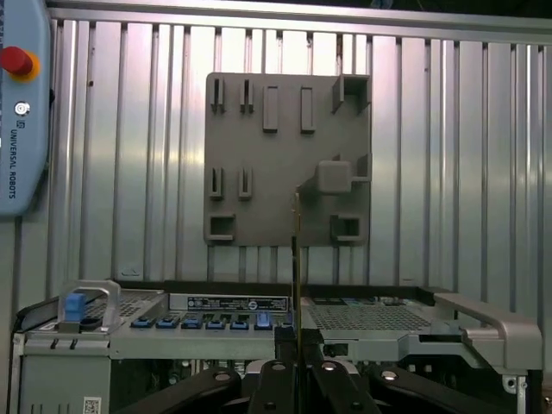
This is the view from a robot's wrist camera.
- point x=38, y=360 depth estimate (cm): 26
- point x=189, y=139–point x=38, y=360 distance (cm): 28
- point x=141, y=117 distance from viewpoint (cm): 43
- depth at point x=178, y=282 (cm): 41
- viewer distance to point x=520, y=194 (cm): 45
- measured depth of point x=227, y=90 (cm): 43
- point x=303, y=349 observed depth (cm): 14
